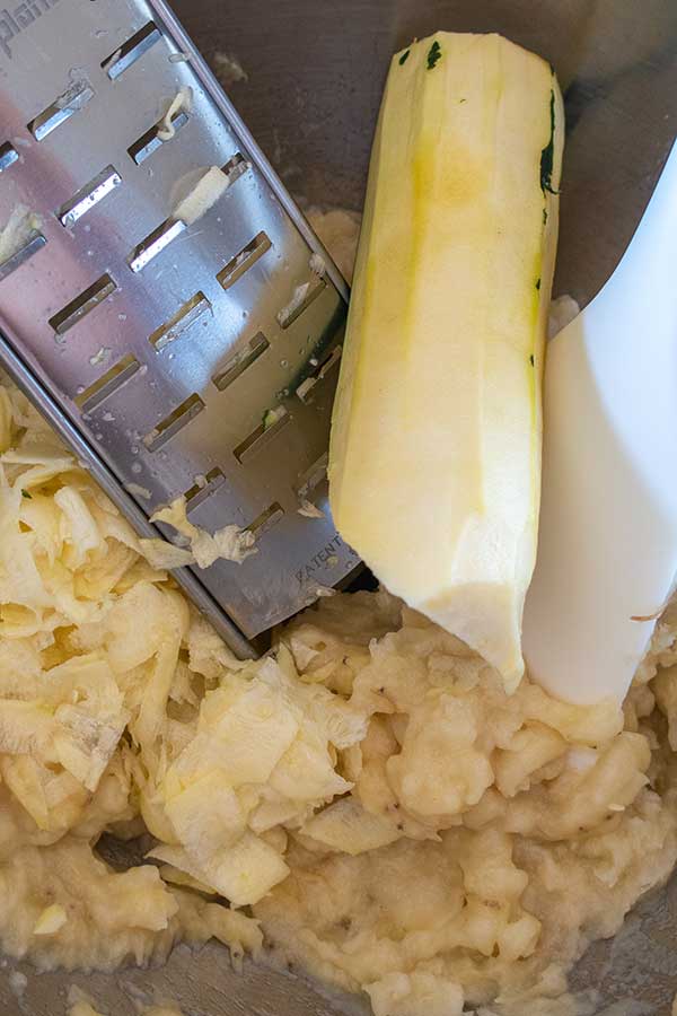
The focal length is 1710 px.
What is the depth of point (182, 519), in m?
0.462
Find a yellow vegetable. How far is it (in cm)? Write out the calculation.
Location: (451, 339)
Edge pixels: (442, 623), (465, 36)
Apparent span = sqrt((465 - 442)^2 + (623 - 36)^2) = 587 px
Actual span ≈ 14.5 cm
Distance from the camera = focal length * actual span / apparent span = 1710 * 14.5 / 587 = 42.2 cm
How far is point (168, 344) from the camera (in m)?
0.432
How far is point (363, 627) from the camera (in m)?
0.512
